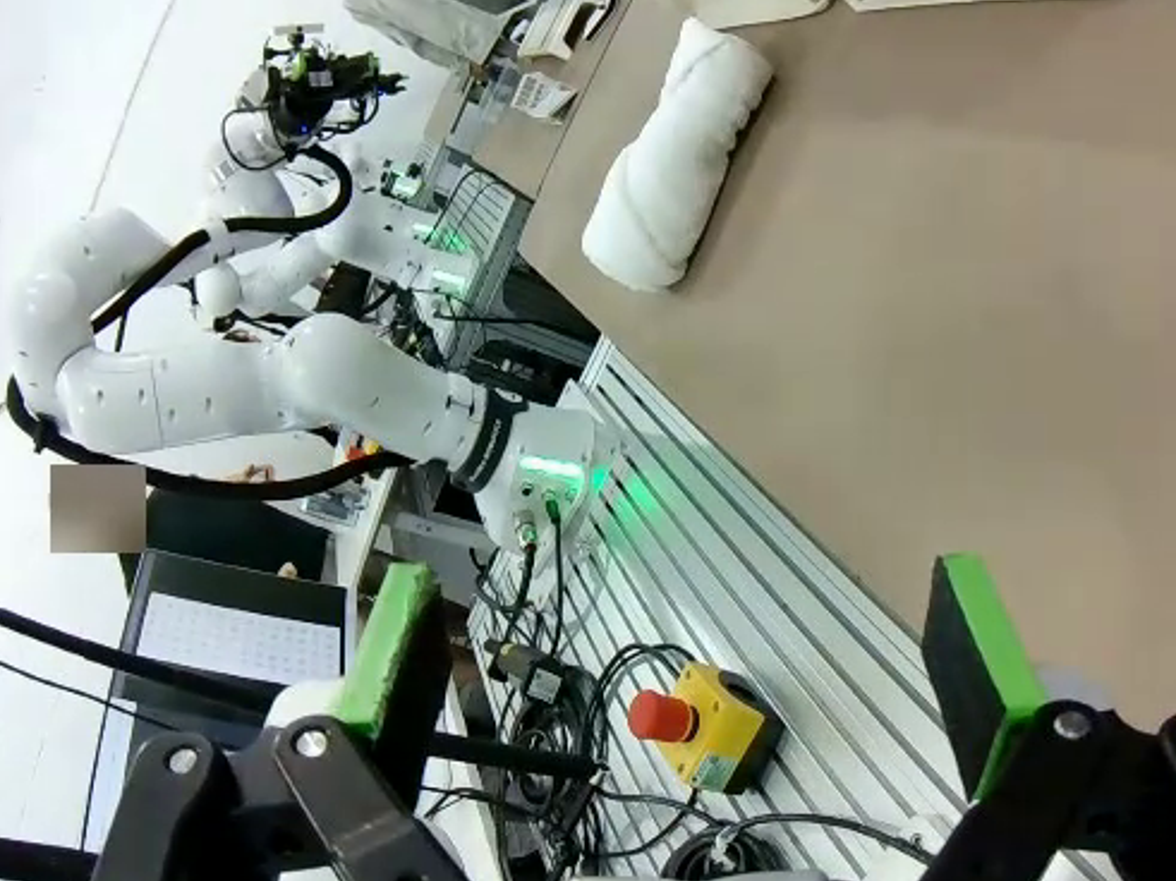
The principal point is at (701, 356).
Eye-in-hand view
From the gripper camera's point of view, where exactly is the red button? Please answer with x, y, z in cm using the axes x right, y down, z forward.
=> (-3.1, 26.1, 60.0)
